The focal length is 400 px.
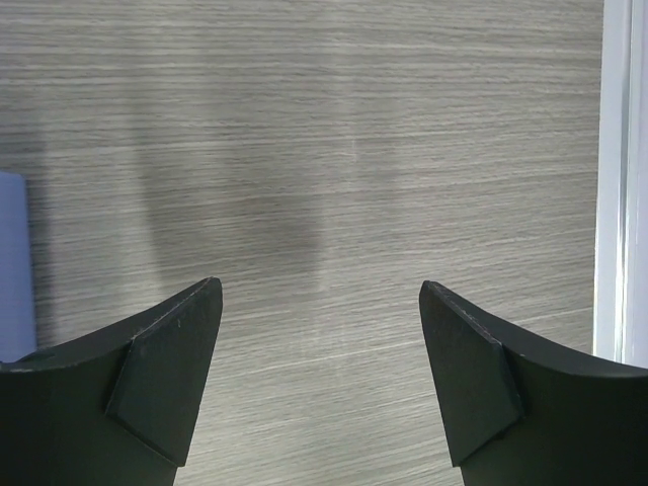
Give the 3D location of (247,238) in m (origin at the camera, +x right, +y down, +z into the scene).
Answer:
(-0.042, -0.002, 0.215)

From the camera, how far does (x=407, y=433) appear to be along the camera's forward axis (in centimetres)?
25.6

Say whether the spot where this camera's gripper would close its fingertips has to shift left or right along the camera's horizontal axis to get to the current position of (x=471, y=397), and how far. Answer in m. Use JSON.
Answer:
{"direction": "right", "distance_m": 0.039}

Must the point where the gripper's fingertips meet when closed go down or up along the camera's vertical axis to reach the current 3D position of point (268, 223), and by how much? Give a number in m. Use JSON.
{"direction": "up", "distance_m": 0.029}

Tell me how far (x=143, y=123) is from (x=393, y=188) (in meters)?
0.139

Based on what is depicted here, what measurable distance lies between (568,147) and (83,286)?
304mm

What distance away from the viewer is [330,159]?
22.2 centimetres

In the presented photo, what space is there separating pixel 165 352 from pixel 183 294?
0.028 metres

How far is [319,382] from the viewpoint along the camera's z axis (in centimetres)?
23.6

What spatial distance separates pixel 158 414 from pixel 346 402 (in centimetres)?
16.5

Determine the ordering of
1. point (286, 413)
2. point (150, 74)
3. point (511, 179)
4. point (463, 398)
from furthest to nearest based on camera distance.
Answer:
point (511, 179), point (286, 413), point (150, 74), point (463, 398)

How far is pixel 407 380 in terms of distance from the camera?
0.825 feet

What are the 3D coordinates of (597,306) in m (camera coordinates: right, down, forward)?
(0.201, 0.047, 0.289)

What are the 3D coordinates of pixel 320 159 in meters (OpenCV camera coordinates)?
(-0.003, -0.046, 0.221)

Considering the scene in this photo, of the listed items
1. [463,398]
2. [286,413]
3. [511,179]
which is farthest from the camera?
[511,179]

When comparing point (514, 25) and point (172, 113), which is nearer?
point (172, 113)

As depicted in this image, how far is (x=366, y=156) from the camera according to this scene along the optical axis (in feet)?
0.745

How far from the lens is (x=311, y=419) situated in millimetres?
237

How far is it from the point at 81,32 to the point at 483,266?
0.256 meters

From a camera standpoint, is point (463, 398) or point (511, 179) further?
point (511, 179)

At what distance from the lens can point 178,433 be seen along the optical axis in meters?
0.109

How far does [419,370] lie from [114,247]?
0.630 ft

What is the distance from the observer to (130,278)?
0.202 metres

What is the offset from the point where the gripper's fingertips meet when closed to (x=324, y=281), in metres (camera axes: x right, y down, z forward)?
(0.002, 0.005, 0.080)

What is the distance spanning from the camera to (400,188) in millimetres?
235

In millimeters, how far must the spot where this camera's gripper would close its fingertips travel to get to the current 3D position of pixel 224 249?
83
